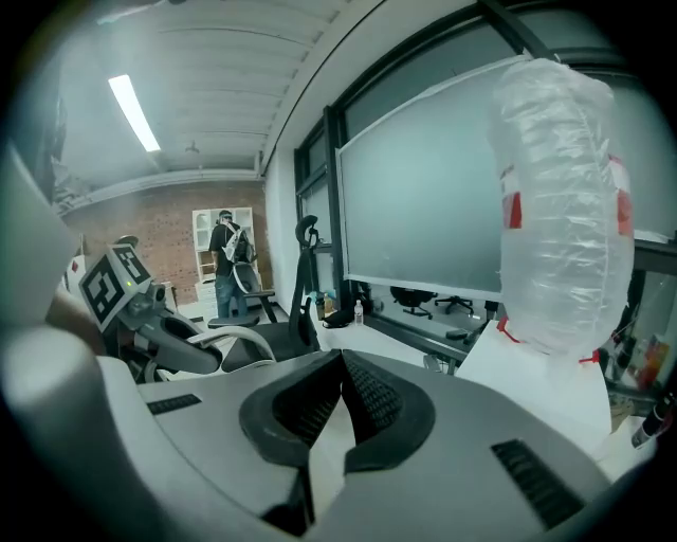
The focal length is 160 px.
I want to know how far the surface at [222, 156] is from the camera.
In this image, the depth of the surface at [222, 156] is roughly 2.04m.
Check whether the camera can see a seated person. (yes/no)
no
Give me the depth of the person. Write "missing" for anything that's not in the picture.
Looking through the camera, the person is about 1.78m away.
